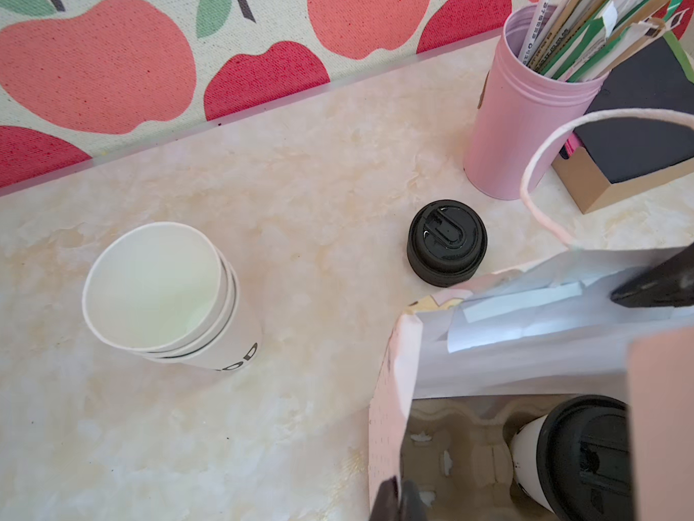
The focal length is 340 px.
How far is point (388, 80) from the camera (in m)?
0.51
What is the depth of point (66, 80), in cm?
38.0
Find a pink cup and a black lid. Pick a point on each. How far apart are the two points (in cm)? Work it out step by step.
Pink cup: at (528, 103), depth: about 32.9 cm
Black lid: at (446, 235), depth: about 37.5 cm
Difference in the image plane: about 13.2 cm
Depth difference = 37.5 - 32.9 = 4.6 cm
Total distance = sqrt(difference in the image plane^2 + depth difference^2) = sqrt(13.2^2 + 4.6^2) = 14.0 cm
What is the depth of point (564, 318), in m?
0.14
